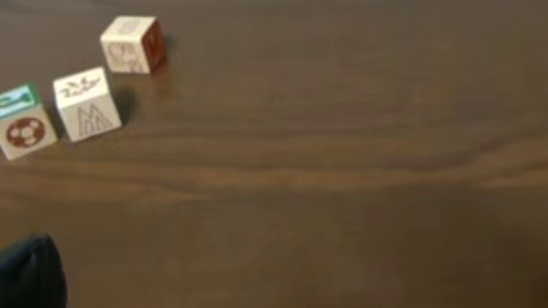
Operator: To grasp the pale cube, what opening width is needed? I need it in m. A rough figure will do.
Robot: 0.03 metres.
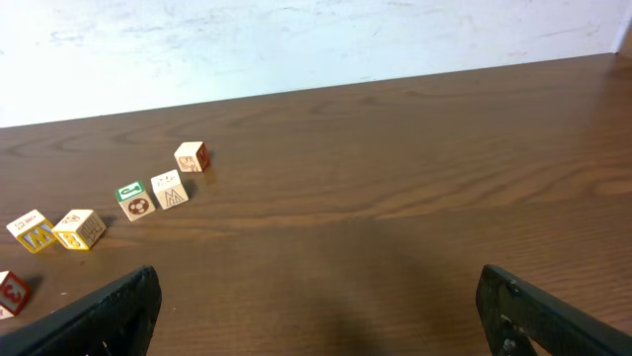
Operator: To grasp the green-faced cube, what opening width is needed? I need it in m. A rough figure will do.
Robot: 0.03 metres.
